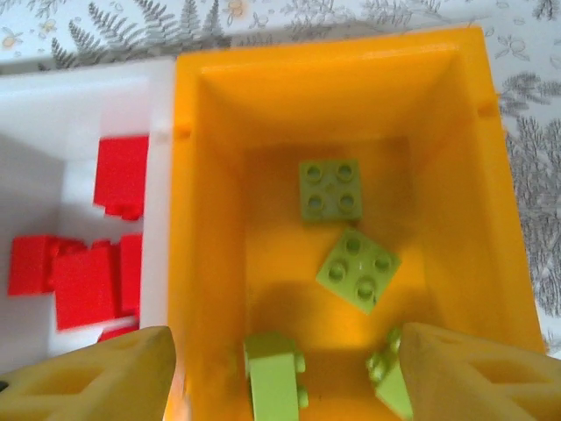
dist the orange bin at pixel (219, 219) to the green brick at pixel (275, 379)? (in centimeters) 7.2 cm
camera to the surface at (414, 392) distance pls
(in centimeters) 8.6 cm
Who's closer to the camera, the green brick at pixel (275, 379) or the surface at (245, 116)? the green brick at pixel (275, 379)
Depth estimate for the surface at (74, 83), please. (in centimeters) 14.3 cm
